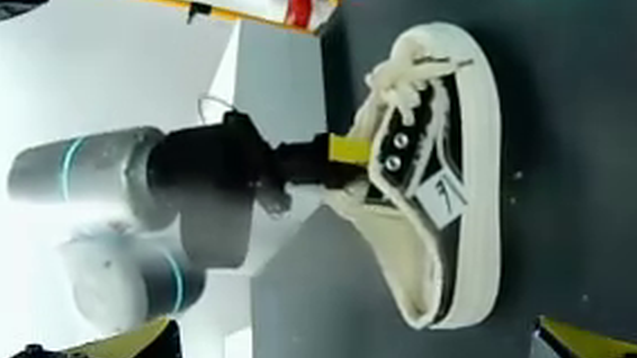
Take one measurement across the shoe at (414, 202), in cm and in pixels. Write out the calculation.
Actual size ≈ 24.0 cm
Opposite edges: (414, 28), (414, 327)
Apparent size = 327 − 28 = 299 px
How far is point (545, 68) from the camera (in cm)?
32.7
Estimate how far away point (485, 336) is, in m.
0.338
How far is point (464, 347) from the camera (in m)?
0.354
